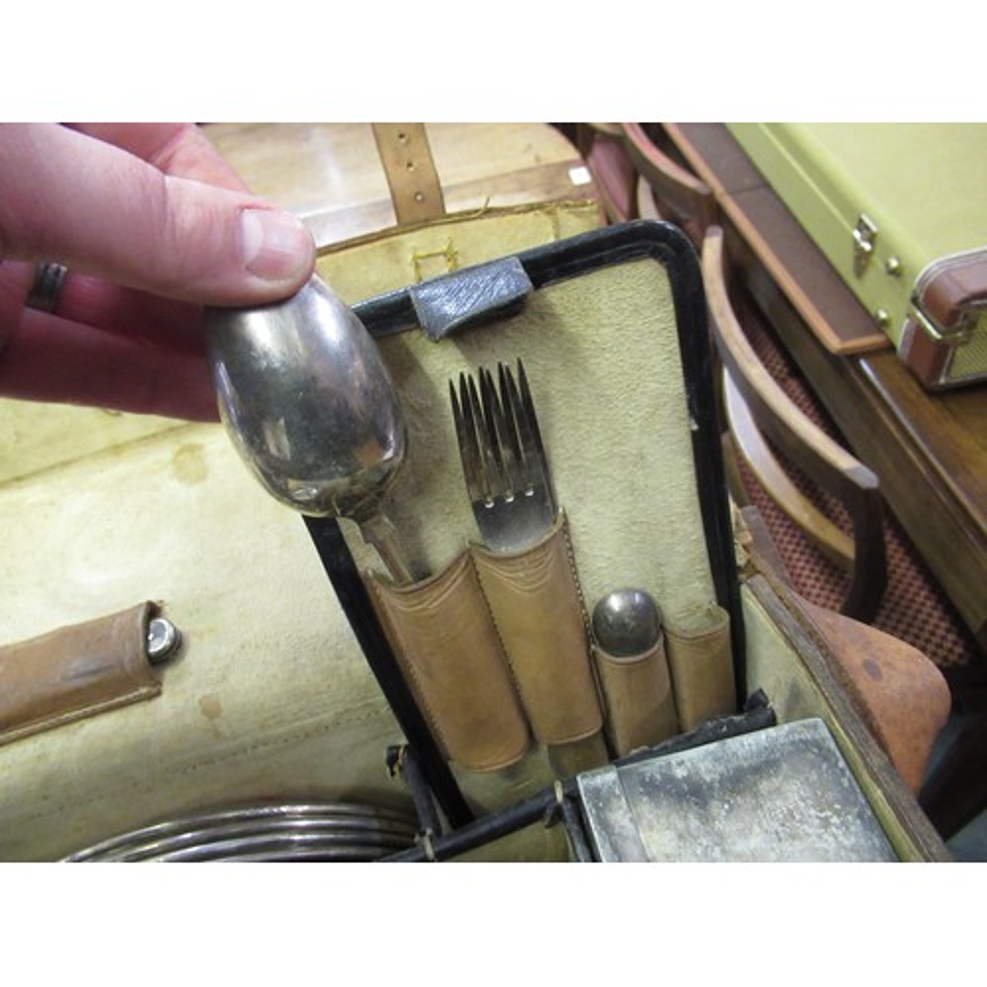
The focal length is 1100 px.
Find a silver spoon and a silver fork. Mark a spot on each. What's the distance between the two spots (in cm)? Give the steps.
Silver spoon: pixel (312, 407), depth ~ 32.5 cm
Silver fork: pixel (504, 458), depth ~ 38.7 cm
Gap in the image plane ~ 5.9 cm
Depth gap = 38.7 - 32.5 = 6.2 cm
Total distance = sqrt(gap in the image plane**2 + depth gap**2) = sqrt(5.9**2 + 6.2**2) = 8.6 cm
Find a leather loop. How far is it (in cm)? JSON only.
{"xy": [409, 172], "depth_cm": 57.5}
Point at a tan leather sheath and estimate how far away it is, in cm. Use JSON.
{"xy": [543, 634], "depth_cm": 42.5}
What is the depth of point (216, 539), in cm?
60.2
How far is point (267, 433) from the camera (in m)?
0.327
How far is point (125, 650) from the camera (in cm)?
51.2
